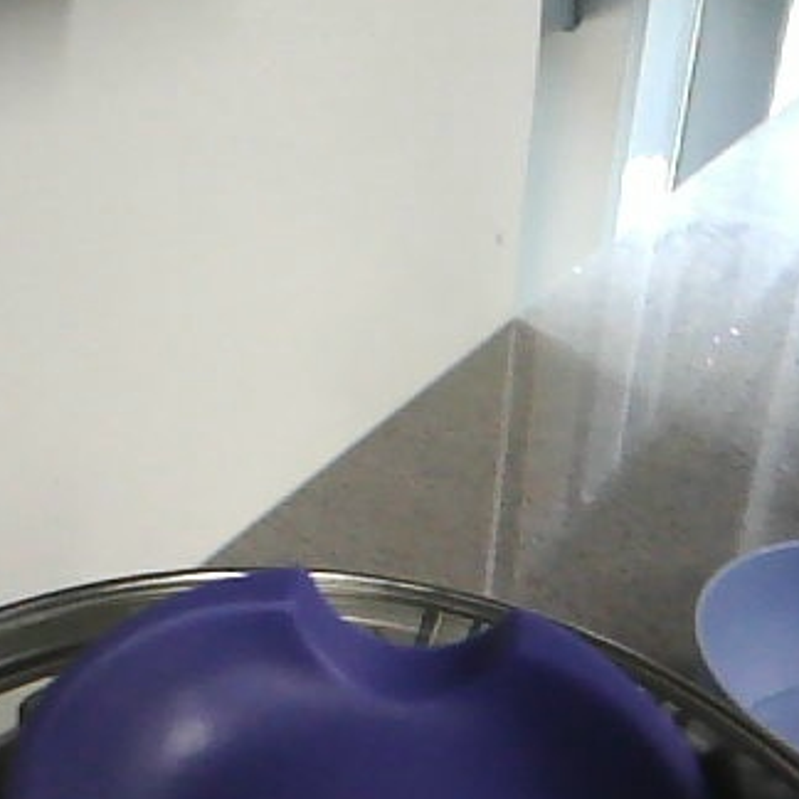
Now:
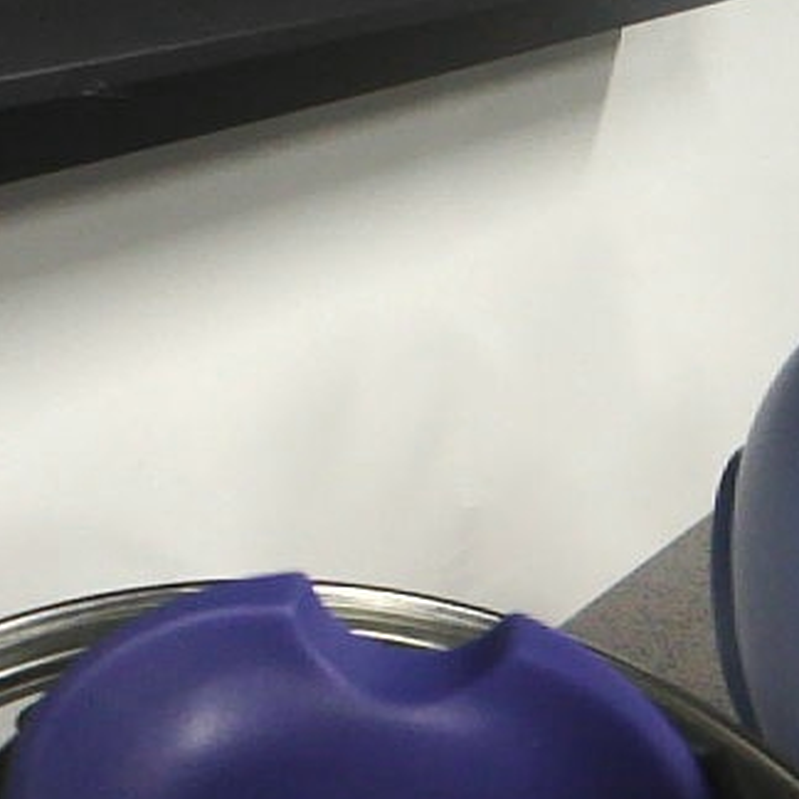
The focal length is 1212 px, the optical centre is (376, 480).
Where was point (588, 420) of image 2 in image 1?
[109, 392]
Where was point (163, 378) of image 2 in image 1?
out of view
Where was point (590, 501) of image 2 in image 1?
[126, 489]
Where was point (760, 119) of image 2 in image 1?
[306, 33]
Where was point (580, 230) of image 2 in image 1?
[65, 154]
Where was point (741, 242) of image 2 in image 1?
[297, 180]
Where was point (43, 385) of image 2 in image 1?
out of view
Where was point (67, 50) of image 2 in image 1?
out of view
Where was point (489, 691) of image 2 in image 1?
moved
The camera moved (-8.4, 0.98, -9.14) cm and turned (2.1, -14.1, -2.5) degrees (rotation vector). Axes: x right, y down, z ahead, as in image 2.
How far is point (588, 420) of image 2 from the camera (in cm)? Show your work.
In image 1: (109, 392)
Lens distortion: small
With the camera's turn undone = (109, 392) rotated by (-2.1, 14.1, 2.5) degrees = (415, 433)
Disparity in x = 415 - 588 = -173 px
Pixels from centre = 415 - 376 = 39 px
Depth = (focal length * move right - pixels from centre * move ahead) / disparity = (1212 * (-8.4) - 39 * (-9.14)) / (-173) = (-10180.8 - (-356.46)) / (-173) = -9824.34 / (-173) = 56.8 cm
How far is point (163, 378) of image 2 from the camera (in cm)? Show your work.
In image 1: out of view, so can't triangulate
Depth: about 38.1 cm
